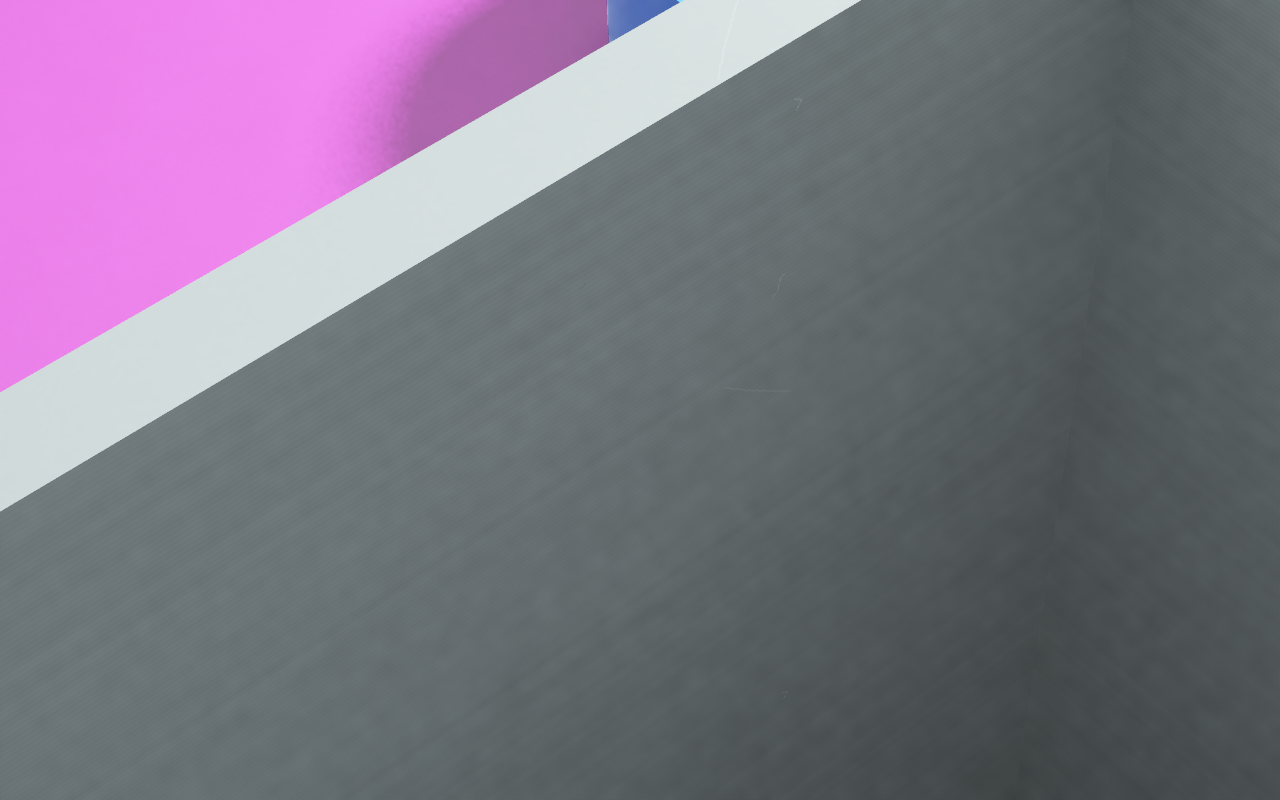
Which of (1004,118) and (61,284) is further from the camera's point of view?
(61,284)

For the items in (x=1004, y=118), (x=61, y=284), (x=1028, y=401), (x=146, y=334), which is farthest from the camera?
(x=61, y=284)

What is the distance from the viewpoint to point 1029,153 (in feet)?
0.920

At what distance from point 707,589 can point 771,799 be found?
55 millimetres

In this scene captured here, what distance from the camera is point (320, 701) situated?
25.3 centimetres

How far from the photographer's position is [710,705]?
0.309m

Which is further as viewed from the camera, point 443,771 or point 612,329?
point 443,771

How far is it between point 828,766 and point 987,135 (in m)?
0.103

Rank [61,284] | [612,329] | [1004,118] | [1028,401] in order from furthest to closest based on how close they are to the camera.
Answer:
[61,284]
[1028,401]
[1004,118]
[612,329]

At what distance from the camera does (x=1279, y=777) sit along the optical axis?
0.332 metres

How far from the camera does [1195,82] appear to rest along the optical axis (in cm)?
27.4

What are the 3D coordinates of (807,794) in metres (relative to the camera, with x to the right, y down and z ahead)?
(0.022, 0.051, 0.343)

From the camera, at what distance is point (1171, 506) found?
31.9 centimetres

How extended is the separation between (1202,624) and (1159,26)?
8.7 cm

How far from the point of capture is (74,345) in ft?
1.686

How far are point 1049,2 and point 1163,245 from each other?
0.040 metres

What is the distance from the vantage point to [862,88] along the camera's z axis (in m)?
0.252

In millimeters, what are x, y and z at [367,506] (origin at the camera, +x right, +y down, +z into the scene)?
(-25, 10, 239)

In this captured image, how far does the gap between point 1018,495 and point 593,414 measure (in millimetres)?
92

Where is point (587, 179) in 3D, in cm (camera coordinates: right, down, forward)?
(-0.5, -1.9, 23.1)

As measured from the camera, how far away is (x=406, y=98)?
21.90 inches

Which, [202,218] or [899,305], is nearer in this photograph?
[899,305]

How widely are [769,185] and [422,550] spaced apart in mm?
48
